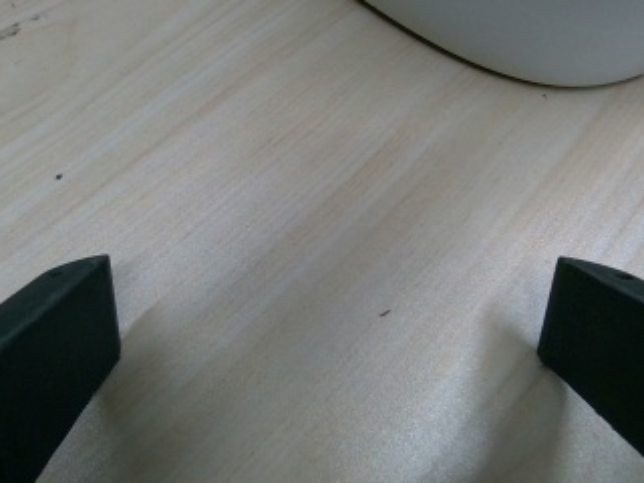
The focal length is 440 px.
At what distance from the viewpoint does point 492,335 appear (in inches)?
4.05

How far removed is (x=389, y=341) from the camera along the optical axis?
0.330ft

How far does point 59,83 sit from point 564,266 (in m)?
0.144

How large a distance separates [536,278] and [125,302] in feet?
0.325

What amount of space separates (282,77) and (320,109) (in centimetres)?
1.7

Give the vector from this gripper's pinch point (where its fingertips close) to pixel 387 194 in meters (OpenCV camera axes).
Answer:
(0.016, -0.020, 0.004)

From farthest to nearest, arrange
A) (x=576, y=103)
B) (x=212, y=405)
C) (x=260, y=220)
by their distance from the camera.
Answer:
(x=576, y=103)
(x=260, y=220)
(x=212, y=405)

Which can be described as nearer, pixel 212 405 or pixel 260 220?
pixel 212 405

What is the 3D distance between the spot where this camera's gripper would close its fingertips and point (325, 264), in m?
0.006

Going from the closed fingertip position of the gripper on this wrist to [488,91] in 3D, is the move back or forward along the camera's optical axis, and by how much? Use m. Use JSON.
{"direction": "forward", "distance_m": 0.023}

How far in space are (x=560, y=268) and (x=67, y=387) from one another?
0.289ft

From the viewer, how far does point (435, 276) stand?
108 mm

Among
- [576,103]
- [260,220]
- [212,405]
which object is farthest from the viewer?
[576,103]

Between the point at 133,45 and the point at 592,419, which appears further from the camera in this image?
the point at 133,45

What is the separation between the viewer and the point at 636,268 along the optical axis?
113 millimetres

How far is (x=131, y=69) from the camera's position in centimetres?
13.3

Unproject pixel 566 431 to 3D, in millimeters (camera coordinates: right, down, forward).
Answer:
(51, 40, 95)

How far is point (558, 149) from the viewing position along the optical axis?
0.421ft

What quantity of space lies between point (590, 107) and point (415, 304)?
86 mm

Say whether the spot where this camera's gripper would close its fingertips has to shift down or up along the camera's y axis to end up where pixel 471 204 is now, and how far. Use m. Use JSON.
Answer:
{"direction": "up", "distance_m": 0.017}

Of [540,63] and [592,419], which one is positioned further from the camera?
[540,63]

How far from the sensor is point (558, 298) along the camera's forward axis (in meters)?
0.085

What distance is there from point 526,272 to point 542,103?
58 mm

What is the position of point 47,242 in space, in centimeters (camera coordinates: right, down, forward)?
(-7.0, 0.0, 10.6)

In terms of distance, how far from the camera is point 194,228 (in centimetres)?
11.0

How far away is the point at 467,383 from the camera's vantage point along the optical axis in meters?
0.098

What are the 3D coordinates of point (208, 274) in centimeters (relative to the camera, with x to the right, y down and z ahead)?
(-2.8, 0.8, 10.5)
